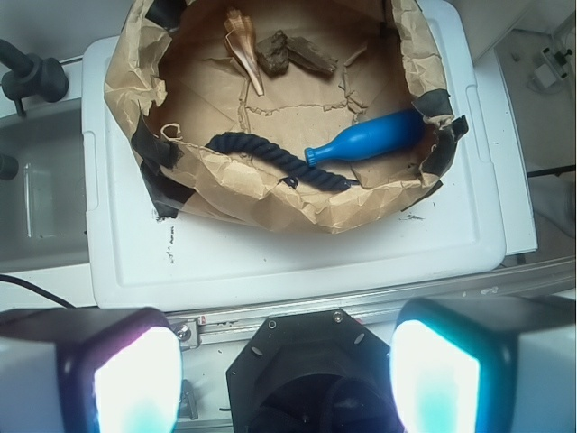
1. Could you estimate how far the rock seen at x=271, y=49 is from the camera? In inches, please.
Roughly 11.4 inches
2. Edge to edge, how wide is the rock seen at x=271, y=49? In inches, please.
Roughly 1.2 inches
